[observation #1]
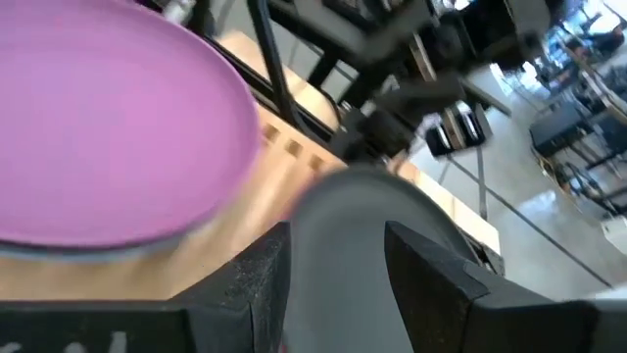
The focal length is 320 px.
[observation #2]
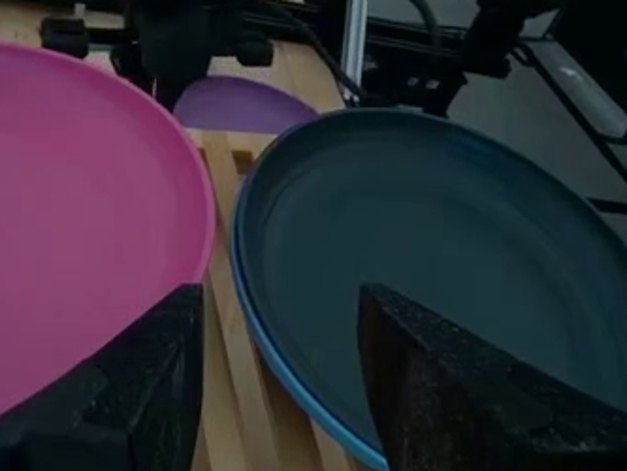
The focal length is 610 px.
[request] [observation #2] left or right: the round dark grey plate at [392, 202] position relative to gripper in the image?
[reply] right
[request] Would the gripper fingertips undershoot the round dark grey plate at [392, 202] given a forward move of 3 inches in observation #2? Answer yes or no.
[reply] yes
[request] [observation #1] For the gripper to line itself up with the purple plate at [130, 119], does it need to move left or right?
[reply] left
